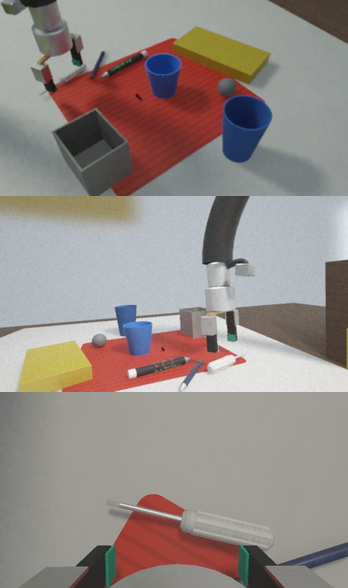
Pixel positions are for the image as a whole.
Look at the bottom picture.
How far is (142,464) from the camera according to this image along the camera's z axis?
18.9 cm

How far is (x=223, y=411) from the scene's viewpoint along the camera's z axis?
0.189 m

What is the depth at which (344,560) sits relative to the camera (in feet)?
0.639

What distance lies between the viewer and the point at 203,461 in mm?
190

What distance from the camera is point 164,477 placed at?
0.190m

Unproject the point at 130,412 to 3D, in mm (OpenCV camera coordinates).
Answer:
(-35, -62, 188)

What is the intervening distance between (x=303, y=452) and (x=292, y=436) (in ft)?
0.054

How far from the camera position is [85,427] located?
0.188 m

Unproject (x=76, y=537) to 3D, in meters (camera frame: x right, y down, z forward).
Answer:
(-0.080, 0.040, 0.191)

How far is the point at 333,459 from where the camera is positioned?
19.1 centimetres

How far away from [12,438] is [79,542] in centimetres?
9.8

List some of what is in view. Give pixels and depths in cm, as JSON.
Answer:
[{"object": "screwdriver", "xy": [212, 526], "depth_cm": 17.1}, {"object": "pen", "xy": [323, 556], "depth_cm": 18.2}]

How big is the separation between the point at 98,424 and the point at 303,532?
0.195 metres

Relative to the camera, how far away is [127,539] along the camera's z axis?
0.189 m

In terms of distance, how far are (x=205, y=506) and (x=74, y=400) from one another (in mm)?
136
